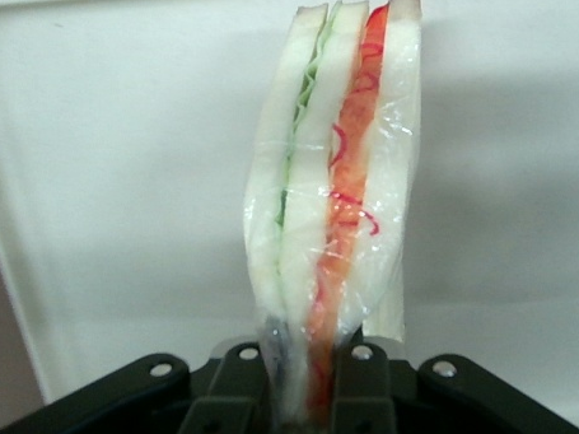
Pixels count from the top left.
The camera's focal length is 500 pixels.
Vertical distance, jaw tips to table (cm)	9.4
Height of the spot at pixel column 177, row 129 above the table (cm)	0.0
